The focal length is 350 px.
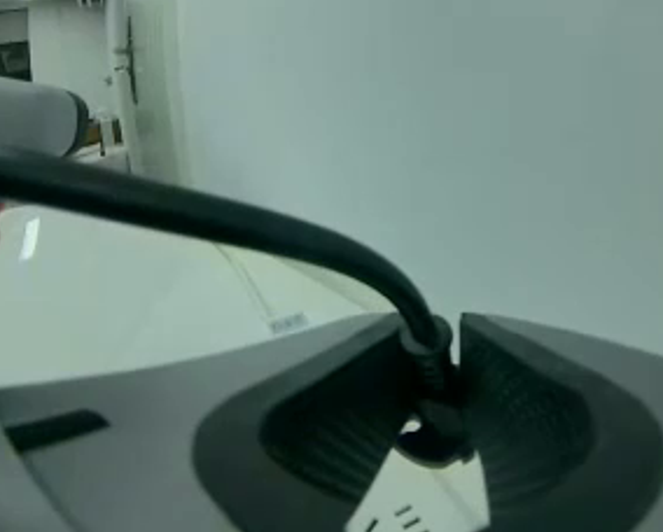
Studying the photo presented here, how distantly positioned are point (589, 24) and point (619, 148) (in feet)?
0.161

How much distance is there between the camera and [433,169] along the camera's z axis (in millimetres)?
177

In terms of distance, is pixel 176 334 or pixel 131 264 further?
pixel 131 264

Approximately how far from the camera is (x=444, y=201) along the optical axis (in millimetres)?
179

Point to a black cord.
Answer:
(152, 204)

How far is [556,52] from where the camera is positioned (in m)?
0.097

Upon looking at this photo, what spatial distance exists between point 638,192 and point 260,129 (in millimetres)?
325

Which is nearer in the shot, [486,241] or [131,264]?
[486,241]

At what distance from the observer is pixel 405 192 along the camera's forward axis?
0.202m

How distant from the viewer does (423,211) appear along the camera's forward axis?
0.644 feet

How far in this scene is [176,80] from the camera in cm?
56.9

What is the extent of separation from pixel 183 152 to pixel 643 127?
0.689 metres

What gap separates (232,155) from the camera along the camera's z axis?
43.2 cm

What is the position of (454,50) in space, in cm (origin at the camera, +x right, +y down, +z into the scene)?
(5.3, -9.8, 13.4)

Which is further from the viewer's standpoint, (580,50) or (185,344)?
(185,344)

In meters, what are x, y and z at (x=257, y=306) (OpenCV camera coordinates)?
(-0.056, 0.032, 0.289)

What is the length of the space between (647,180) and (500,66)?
0.077 m

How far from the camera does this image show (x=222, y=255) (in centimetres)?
35.0
